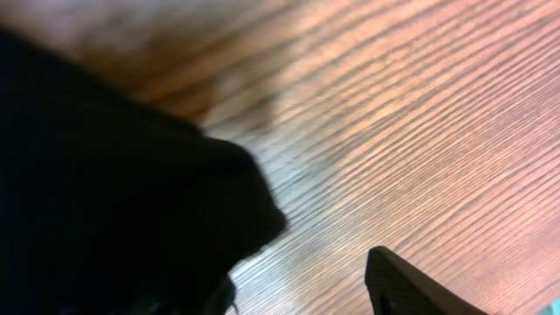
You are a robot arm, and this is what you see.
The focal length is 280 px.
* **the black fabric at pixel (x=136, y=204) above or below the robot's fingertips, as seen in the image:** above
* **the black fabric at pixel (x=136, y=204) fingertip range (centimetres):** 6.6
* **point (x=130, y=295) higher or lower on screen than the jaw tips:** lower
